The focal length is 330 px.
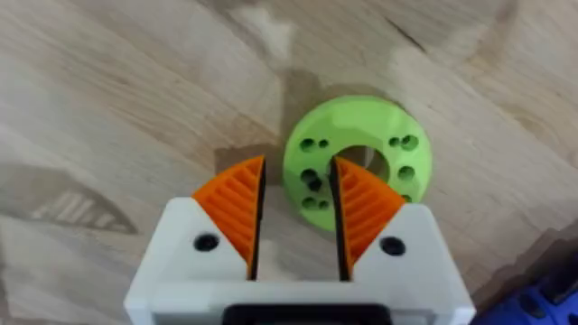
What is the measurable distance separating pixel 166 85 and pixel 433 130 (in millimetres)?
167

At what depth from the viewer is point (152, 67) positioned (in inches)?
7.65

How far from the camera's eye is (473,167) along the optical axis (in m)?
0.218

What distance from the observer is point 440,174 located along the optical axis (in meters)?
0.220

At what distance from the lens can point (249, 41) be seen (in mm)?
190

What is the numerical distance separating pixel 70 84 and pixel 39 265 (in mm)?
147

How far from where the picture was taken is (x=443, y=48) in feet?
0.628

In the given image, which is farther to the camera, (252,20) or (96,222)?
(96,222)

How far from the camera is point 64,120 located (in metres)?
0.205

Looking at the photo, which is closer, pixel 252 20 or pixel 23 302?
pixel 252 20

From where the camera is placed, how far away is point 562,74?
197 mm

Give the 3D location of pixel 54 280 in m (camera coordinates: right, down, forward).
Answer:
(-0.183, 0.094, 0.253)

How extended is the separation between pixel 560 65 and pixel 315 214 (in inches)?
6.73

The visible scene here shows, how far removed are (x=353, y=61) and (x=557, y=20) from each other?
11.6 centimetres

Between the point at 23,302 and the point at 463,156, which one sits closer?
the point at 463,156

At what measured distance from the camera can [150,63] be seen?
0.635 feet

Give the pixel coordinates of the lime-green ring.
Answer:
(358, 162)

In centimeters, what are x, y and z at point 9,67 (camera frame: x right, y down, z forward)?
(-16.7, -5.3, 19.4)
